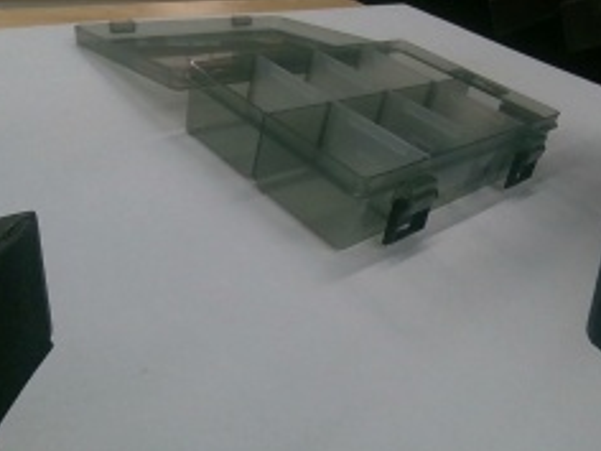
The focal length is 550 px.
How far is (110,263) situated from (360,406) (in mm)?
110

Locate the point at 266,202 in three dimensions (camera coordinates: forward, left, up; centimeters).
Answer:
(27.6, 1.8, 1.1)

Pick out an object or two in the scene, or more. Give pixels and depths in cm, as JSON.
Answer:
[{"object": "box", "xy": [357, 131], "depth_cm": 28.5}]

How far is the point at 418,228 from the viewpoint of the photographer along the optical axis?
277 millimetres

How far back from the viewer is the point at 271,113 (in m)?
0.27

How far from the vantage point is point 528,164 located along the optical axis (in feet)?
1.12

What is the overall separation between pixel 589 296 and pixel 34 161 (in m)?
0.28

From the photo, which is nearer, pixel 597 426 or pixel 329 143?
pixel 597 426

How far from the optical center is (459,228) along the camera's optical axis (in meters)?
0.30

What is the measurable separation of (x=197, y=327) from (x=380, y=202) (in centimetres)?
10.0

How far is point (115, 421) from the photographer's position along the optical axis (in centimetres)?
16.2

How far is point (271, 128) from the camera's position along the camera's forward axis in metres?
0.26

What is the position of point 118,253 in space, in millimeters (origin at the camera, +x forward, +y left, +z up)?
(222, 75, -11)

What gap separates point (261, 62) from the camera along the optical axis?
32.3cm

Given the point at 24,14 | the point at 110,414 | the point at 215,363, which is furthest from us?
the point at 24,14

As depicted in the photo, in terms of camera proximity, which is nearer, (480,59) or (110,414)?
(110,414)

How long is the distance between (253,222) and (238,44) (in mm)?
242

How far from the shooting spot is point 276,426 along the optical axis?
0.17 m
